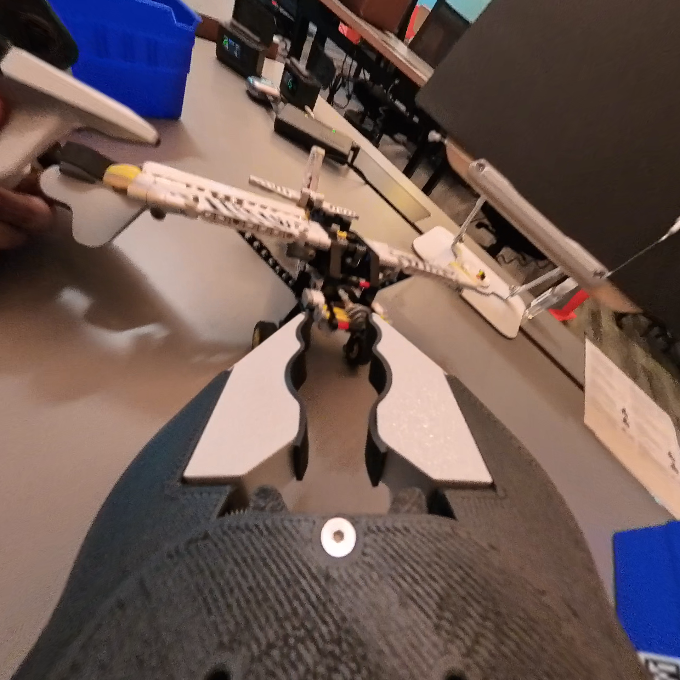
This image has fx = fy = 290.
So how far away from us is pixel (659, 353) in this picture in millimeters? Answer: 3498 millimeters
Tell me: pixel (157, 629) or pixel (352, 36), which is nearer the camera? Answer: pixel (157, 629)
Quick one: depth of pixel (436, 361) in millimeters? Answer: 338 millimeters
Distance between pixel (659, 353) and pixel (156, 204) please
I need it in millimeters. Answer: 5231 millimeters
